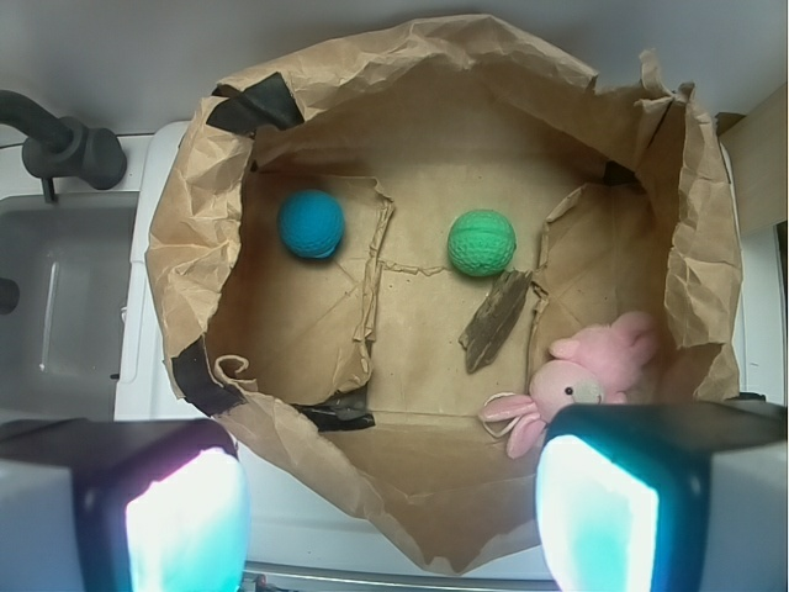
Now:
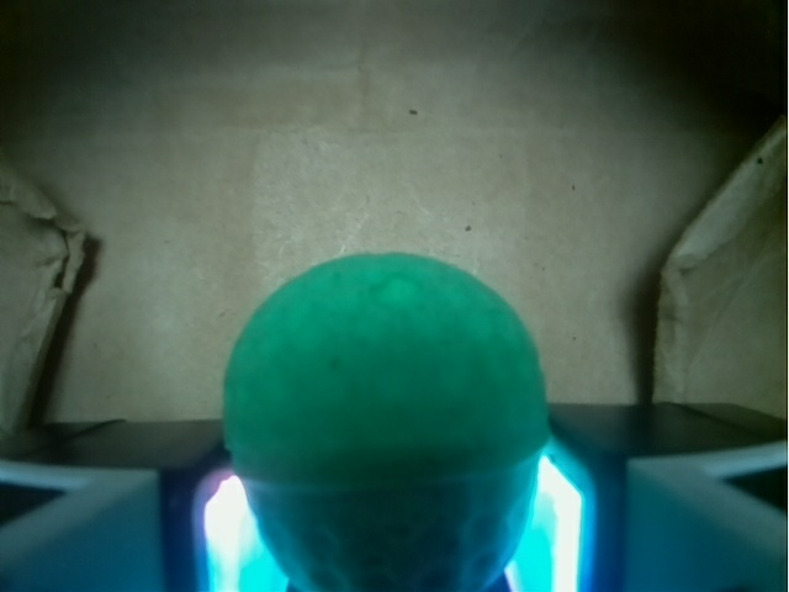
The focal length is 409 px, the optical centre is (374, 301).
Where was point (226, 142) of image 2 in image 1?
[429, 178]
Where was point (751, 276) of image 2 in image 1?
[584, 227]
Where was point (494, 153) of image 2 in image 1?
[508, 186]
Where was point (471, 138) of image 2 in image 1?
[501, 181]
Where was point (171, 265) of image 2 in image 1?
[413, 212]
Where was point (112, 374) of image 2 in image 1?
[397, 240]
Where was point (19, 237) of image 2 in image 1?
[373, 201]
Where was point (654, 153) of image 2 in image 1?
[558, 188]
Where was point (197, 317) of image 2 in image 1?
[420, 227]
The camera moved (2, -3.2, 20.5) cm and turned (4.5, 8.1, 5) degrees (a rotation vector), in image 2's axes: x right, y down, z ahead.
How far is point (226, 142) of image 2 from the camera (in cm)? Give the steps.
Match in image 1: (429, 178)
Lens distortion: small
Corrected for the turn = (429, 178) rotated by (-4.5, -8.1, -5) degrees = (361, 211)
Parallax in x = 361 - 226 = 135 px
Pixels from centre = 361 - 374 = -13 px
Depth = (focal length × move right - pixels from centre × move ahead) / parallax = (409 × 2 - (-13) × 20.5) / 135 = (818 - (-266.5)) / 135 = 1084.5 / 135 = 8.0 cm
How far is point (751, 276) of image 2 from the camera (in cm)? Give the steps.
Match in image 1: (584, 227)
Lens distortion: too large to triangulate
Estimated depth ≈ 7.3 cm
